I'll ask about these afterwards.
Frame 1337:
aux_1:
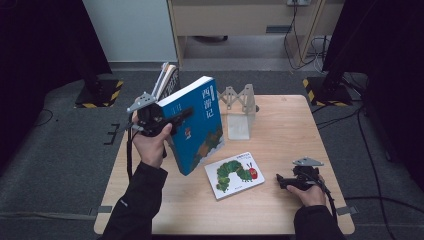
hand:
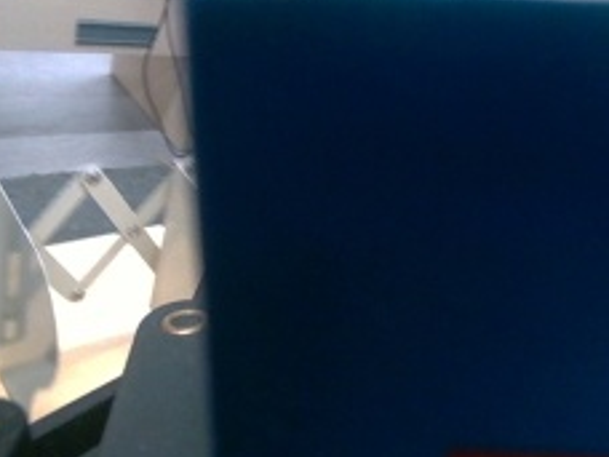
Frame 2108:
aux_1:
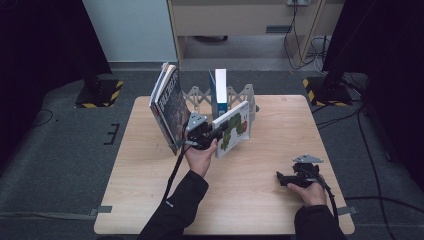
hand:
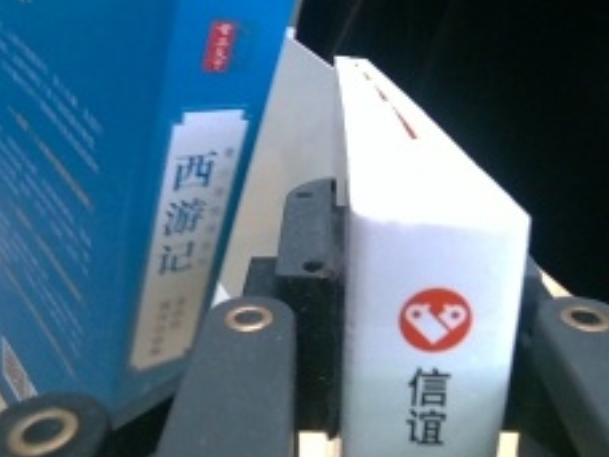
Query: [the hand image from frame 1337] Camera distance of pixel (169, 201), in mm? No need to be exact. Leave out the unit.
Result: 402
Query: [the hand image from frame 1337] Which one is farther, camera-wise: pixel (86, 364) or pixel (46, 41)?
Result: pixel (46, 41)
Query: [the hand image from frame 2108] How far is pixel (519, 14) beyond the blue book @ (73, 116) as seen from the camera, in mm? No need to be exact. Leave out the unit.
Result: 1122
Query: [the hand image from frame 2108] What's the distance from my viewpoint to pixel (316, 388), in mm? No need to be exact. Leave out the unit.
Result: 84
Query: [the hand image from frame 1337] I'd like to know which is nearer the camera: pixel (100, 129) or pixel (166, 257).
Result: pixel (166, 257)
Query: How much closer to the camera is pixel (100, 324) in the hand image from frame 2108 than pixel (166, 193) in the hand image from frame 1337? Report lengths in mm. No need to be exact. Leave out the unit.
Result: 234
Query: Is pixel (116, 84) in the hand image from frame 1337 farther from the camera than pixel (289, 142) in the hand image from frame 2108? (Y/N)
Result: Y
